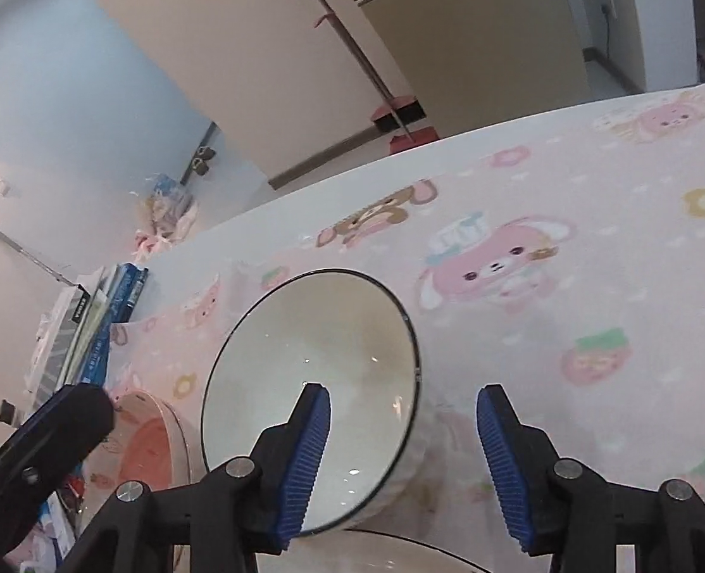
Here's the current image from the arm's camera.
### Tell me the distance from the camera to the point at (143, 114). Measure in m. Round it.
Depth: 2.62 meters.

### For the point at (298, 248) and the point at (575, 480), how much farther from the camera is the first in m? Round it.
Roughly 0.24 meters farther from the camera.

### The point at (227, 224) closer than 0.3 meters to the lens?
Nope

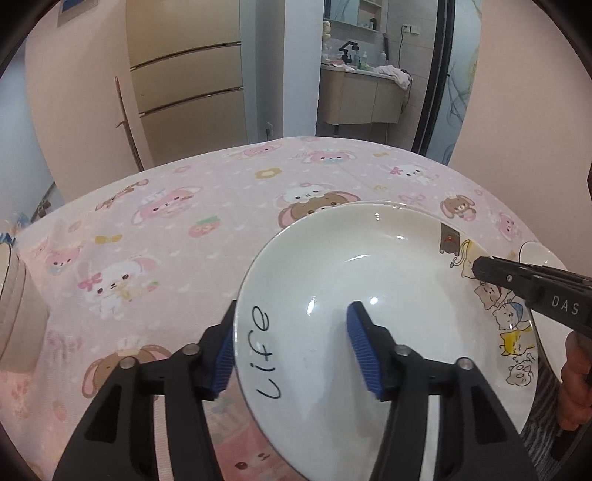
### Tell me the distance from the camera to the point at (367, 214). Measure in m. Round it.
Depth: 0.17 meters.

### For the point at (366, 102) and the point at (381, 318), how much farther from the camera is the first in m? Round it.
Roughly 1.17 meters farther from the camera.

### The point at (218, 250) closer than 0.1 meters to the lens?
Nope

